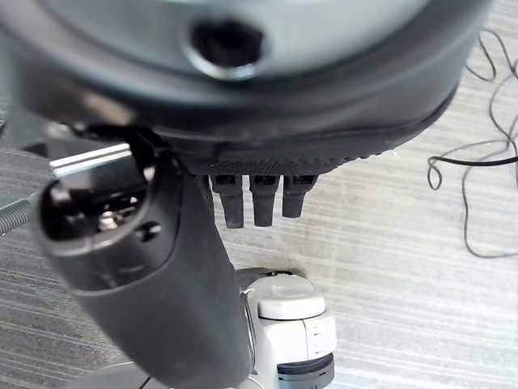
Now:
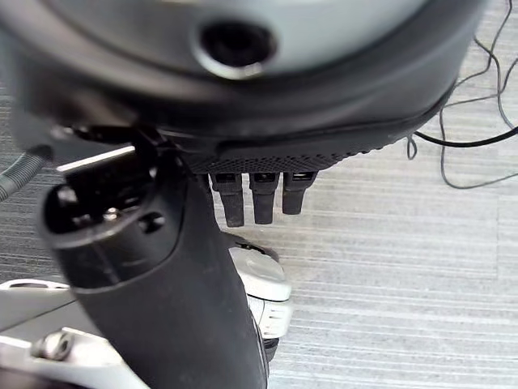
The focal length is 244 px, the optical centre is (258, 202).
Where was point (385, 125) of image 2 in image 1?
on the gripper
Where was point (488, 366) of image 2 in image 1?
out of view
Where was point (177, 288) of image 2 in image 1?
on the gripper
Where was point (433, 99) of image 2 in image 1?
on the gripper
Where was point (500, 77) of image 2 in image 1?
out of view
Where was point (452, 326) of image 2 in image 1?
out of view
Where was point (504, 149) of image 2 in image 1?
out of view
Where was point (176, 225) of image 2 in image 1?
on the gripper
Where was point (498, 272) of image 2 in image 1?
out of view
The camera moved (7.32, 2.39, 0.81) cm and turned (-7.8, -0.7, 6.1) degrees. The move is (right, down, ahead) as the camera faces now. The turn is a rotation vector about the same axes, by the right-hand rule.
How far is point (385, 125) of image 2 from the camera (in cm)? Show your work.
Same point in image 1: it moves with the camera, so can't triangulate
Depth ≈ 6.8 cm
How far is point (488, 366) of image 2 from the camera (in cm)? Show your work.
Same point in image 1: out of view, so can't triangulate
Depth ≈ 57.0 cm
